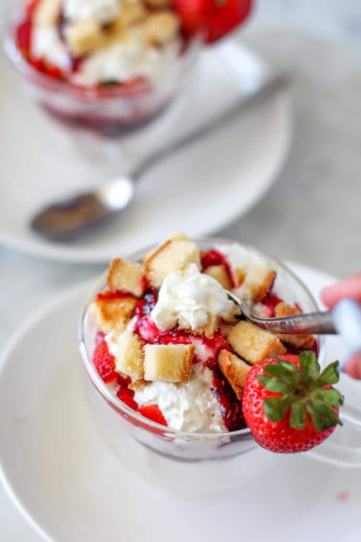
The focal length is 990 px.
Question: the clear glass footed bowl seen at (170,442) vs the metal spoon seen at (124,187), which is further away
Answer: the metal spoon

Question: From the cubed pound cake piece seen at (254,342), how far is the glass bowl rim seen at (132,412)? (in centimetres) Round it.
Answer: 5 centimetres

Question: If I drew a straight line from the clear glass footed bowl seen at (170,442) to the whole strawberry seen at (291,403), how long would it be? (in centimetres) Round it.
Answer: 5 centimetres

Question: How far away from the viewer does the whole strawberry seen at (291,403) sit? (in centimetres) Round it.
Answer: 34 centimetres

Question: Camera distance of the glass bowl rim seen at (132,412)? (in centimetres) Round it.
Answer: 37 centimetres

